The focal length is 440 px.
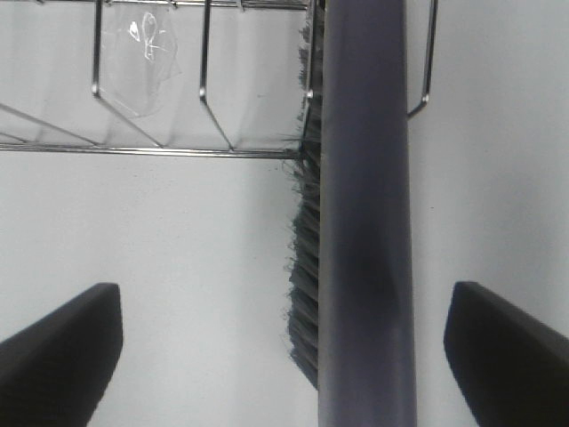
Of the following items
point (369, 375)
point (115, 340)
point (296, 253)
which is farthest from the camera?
point (296, 253)

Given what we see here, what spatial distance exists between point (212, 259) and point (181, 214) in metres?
0.03

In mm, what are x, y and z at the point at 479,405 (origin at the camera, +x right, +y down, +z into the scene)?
(45, 48, 105)

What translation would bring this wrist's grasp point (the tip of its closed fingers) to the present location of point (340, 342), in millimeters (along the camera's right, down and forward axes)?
(19, 17, 29)

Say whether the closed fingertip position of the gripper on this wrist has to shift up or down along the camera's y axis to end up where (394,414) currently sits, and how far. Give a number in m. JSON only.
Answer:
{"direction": "down", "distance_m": 0.037}

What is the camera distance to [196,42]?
256mm

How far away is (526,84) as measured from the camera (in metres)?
0.26

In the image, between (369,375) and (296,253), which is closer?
(369,375)

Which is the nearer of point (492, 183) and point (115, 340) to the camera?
point (115, 340)

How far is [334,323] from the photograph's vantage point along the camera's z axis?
0.15m

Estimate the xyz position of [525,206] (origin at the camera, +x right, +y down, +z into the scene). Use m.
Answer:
(0.139, 0.005, 0.258)

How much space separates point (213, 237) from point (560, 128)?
0.684 feet

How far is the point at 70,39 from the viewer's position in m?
0.26

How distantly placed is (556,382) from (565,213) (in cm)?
21.4

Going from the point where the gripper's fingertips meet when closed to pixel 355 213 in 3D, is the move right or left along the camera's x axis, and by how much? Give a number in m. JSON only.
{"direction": "right", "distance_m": 0.024}

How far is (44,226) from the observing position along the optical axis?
25.6 cm

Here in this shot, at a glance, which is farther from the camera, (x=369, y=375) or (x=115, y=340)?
(x=369, y=375)

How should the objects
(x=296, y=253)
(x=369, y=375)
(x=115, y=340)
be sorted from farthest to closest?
(x=296, y=253) > (x=369, y=375) > (x=115, y=340)

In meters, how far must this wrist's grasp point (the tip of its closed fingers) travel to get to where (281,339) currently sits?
0.15

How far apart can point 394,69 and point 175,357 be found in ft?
0.65

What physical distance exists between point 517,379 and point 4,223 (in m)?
0.27

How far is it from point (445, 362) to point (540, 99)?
0.16 m

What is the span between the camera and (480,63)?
0.26 m

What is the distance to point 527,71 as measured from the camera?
257 millimetres

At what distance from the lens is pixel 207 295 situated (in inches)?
10.13

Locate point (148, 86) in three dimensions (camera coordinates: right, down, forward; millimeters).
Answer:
(-78, -64, 256)

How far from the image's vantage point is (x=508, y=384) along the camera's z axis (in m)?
0.09
